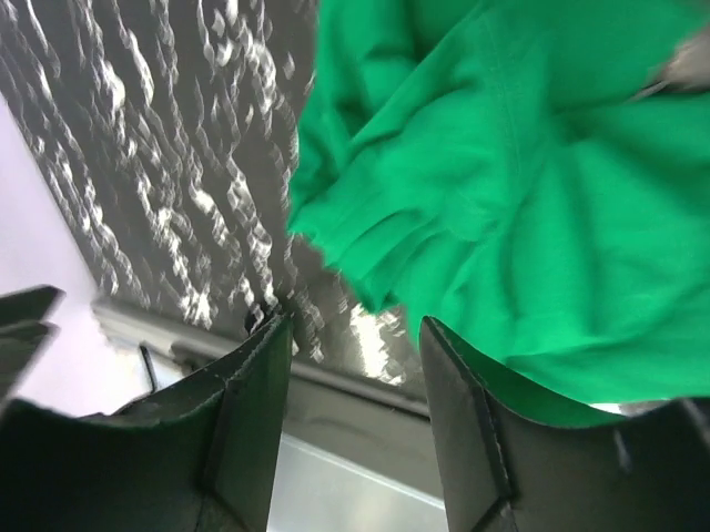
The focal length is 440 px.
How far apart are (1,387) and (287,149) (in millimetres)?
243

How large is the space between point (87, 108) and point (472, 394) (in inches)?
20.88

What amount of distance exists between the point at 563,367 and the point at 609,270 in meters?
0.090

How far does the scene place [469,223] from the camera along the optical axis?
0.234 meters

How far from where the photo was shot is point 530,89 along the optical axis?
0.193m

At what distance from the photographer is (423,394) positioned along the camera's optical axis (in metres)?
0.415

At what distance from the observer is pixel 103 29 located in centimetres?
39.3

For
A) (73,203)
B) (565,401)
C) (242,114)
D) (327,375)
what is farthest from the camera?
(73,203)

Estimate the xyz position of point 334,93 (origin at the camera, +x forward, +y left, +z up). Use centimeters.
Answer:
(28.3, 1.6, 11.6)

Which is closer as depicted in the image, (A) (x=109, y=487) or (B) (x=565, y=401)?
(A) (x=109, y=487)

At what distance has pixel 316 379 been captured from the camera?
490mm

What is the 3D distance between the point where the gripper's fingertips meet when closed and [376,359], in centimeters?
28.3

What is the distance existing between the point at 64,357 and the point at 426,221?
0.701 metres

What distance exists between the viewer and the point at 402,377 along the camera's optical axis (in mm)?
419

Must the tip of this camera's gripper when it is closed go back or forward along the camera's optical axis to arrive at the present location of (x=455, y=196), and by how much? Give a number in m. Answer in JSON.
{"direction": "forward", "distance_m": 0.083}

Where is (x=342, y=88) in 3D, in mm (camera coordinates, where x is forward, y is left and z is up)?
(278, 11, 117)

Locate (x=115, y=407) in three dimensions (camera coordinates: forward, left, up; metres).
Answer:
(0.798, 0.452, -0.253)

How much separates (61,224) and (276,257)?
418 mm

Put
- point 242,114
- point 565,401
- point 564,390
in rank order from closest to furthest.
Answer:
point 565,401, point 564,390, point 242,114

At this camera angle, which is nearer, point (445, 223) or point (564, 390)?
point (445, 223)

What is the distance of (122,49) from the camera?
394mm

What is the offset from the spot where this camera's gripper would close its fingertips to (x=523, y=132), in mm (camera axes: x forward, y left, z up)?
(49, -77, 83)

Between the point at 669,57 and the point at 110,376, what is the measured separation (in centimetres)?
88.0

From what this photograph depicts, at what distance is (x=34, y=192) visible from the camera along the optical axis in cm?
60.9

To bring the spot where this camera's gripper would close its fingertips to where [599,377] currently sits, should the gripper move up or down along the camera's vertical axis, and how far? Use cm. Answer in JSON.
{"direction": "down", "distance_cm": 5.4}

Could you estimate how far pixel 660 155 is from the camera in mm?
221
